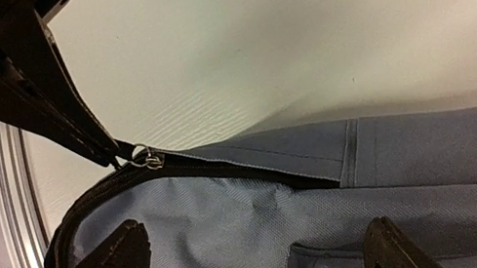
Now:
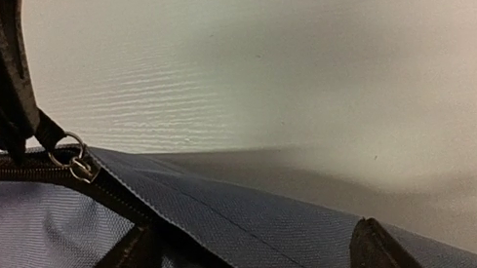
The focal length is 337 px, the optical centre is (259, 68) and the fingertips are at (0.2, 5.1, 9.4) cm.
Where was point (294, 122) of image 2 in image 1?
[285, 85]
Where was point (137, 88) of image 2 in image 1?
[166, 115]
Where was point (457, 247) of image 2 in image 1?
[436, 110]
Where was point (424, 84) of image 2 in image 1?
[368, 15]
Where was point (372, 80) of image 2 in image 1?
[327, 31]
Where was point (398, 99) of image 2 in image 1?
[353, 35]
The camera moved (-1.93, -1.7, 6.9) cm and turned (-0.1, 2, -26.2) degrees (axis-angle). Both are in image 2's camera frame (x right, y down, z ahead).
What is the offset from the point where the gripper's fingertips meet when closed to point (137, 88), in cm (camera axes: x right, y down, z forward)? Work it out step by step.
Same point in image 1: (166, 115)
Lens distortion: small
Without the rotation = (166, 115) rotated by (0.1, -2, 26.2) degrees = (142, 66)
Shift in y = 66 − 88 = -22 px
Pixels from centre = 66 − 68 = -2 px
Depth = (focal length × move down − pixels from centre × move ahead) / shift = (337 × (-1.7) − (-2) × 6.9) / (-22) = (-572.9 − (-13.8)) / (-22) = -559.1 / (-22) = 25.4 cm
Right of the camera ≈ -9.7 cm
Down from the camera ≈ 1.6 cm
Offset = (right, down, depth) − fingertips = (-9.7, 1.6, 25.4) − (0.2, 5.1, 9.4) = (-9.9, -3.5, 16.0) cm
Is that point where the fingertips would close? no
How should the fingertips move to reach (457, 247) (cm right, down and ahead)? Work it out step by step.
Same point in image 1: (436, 110)
Lens distortion: too large to triangulate
Depth by eye ≈ 17.2 cm
Right of the camera ≈ 13.0 cm
Down from the camera ≈ 11.7 cm
Offset = (right, down, depth) − fingertips = (13.0, 11.7, 17.2) − (0.2, 5.1, 9.4) = (12.8, 6.6, 7.8) cm
Is that point where the fingertips would close? no
